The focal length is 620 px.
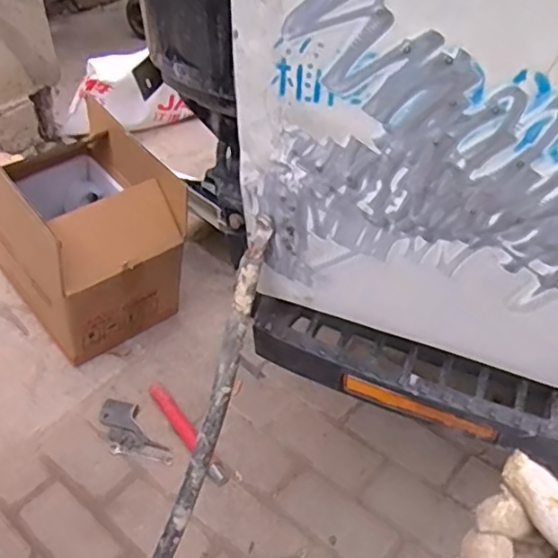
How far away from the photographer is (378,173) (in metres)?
0.490

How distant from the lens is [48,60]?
174.6cm

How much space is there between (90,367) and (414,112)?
0.932 metres

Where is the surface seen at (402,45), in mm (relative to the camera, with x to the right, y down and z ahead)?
(81, -155, 423)

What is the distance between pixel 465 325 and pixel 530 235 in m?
0.129

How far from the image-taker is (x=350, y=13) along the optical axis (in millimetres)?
424

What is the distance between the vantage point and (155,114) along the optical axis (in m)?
1.944

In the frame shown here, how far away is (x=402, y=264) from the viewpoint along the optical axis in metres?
0.541

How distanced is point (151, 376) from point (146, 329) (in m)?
0.107

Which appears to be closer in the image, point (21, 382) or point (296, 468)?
point (296, 468)

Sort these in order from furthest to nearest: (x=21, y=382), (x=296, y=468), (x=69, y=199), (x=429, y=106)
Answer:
1. (x=69, y=199)
2. (x=21, y=382)
3. (x=296, y=468)
4. (x=429, y=106)

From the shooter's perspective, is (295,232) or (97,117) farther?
(97,117)

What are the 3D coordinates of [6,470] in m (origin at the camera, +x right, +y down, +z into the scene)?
(-0.477, 0.336, 1.040)

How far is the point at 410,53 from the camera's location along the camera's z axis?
1.392 ft

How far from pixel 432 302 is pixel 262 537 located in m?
0.561

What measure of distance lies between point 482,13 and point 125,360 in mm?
995

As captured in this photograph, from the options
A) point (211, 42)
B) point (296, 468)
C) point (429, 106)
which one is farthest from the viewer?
point (296, 468)

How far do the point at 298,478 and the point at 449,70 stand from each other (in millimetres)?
775

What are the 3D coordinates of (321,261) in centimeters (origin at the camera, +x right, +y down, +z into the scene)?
(3.8, -1.6, 57.9)

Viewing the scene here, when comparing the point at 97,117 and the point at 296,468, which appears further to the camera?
the point at 97,117

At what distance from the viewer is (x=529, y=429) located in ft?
1.874

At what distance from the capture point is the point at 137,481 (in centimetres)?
102.6

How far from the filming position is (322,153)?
503 millimetres
